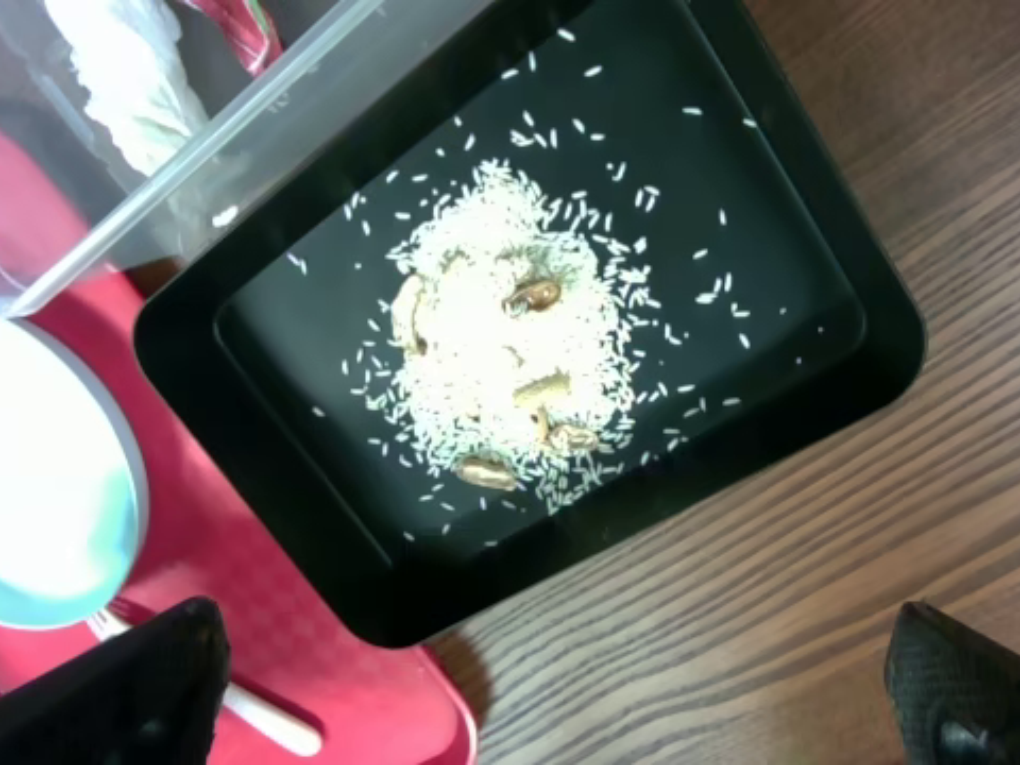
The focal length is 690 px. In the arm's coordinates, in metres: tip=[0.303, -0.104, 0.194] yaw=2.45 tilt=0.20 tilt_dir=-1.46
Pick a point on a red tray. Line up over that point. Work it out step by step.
Red tray: pixel (377, 693)
Spot straight below the gripper: (629, 327)
Offset right in the picture ≈ -0.129 m
Offset up in the picture ≈ -0.208 m
Picture right, in the arm's axes = (cos(yaw), sin(yaw)) = (cos(2.45), sin(2.45)) = (-0.770, 0.638)
Picture up, in the arm's axes = (-sin(yaw), cos(yaw)) = (-0.638, -0.770)
Move = offset right × picture right + offset up × picture up = -0.129 × (-0.770, 0.638) + (-0.208) × (-0.638, -0.770) = (0.232, 0.078) m
New position = tip + move = (0.303, -0.104) + (0.232, 0.078) = (0.535, -0.026) m
Distance to move = √(0.232² + 0.078²) = 0.245 m
Lined up before the move (within 0.02 m)? 0.245 ≥ 0.02, so no
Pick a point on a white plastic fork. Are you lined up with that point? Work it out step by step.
White plastic fork: pixel (268, 719)
Spot straight below the gripper: (629, 327)
Offset right in the picture ≈ -0.192 m
Offset up in the picture ≈ -0.231 m
Picture right, in the arm's axes = (cos(yaw), sin(yaw)) = (cos(2.45), sin(2.45)) = (-0.770, 0.638)
Picture up, in the arm's axes = (-sin(yaw), cos(yaw)) = (-0.638, -0.770)
Move = offset right × picture right + offset up × picture up = -0.192 × (-0.770, 0.638) + (-0.231) × (-0.638, -0.770) = (0.295, 0.055) m
New position = tip + move = (0.303, -0.104) + (0.295, 0.055) = (0.598, -0.049) m
Distance to move = √(0.295² + 0.055²) = 0.300 m
Lined up (within 0.02 m)? 0.300 ≥ 0.02, so no
